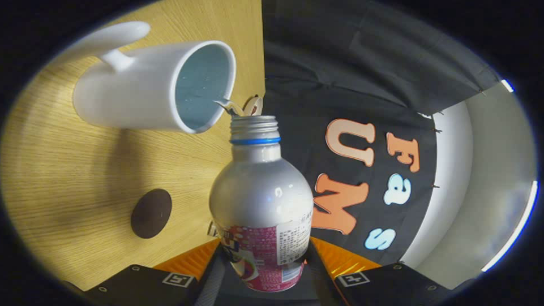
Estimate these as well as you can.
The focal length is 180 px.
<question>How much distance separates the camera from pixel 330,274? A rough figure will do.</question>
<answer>about 3 in</answer>
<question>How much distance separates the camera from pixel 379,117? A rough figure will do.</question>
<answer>about 32 in</answer>
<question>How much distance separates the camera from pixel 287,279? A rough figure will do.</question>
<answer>about 4 in</answer>
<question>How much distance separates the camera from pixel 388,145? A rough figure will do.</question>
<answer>about 31 in</answer>
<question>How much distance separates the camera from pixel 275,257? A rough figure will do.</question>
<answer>about 4 in</answer>
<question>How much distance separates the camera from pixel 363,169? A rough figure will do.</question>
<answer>about 30 in</answer>
